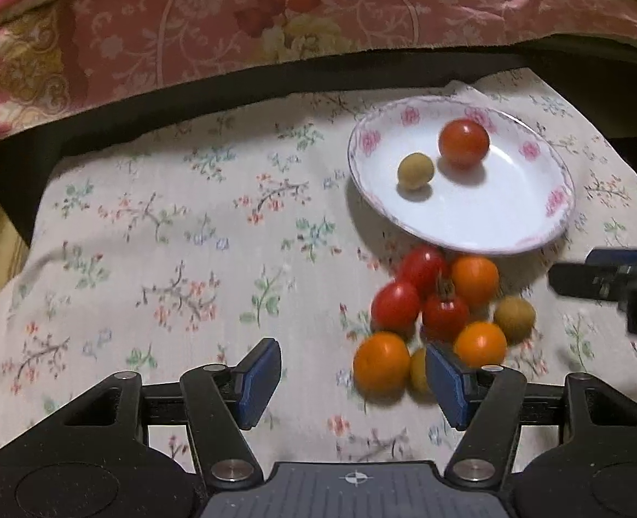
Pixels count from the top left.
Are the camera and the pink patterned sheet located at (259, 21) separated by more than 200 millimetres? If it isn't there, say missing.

Yep.

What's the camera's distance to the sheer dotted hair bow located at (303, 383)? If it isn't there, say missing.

missing

